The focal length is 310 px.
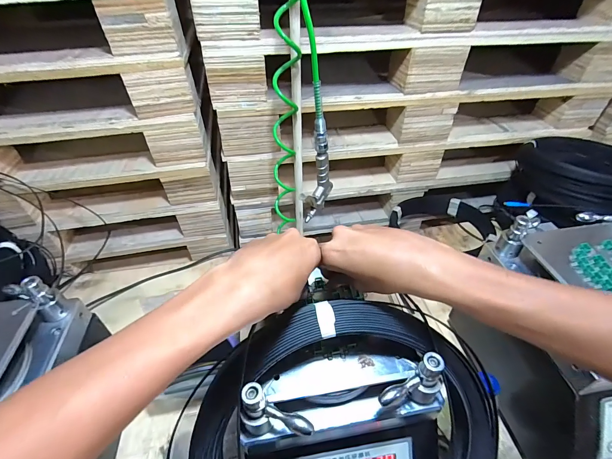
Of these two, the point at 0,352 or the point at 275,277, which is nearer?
the point at 275,277

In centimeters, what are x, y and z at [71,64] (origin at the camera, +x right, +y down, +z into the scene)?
(-44.2, -31.2, 58.9)

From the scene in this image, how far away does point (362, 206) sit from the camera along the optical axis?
99.9 centimetres

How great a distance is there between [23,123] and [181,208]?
36.1cm

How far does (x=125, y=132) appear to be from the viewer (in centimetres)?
67.5

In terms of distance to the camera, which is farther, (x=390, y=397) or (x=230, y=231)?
(x=230, y=231)

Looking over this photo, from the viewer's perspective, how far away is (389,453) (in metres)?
0.35

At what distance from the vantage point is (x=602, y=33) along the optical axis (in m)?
0.71

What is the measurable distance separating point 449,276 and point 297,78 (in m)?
0.50

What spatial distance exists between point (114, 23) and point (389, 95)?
22.24 inches

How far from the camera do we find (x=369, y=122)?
0.93 m

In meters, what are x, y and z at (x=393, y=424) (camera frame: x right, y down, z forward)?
(0.106, 0.237, 0.379)

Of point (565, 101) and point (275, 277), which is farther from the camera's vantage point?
point (565, 101)

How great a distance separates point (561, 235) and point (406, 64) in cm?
46.7

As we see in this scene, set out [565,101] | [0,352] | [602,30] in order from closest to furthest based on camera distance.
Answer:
[0,352], [602,30], [565,101]

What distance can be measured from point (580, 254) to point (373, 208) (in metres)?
0.61

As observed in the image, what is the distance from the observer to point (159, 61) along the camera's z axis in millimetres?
612

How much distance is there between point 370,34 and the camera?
0.65 m

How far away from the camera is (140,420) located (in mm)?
528

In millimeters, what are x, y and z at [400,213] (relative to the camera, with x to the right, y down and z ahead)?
(267, -46, 884)

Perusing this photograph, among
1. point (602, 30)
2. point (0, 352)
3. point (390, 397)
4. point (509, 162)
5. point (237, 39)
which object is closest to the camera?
point (390, 397)

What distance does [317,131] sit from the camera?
51.1cm

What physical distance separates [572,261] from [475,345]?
0.783 ft
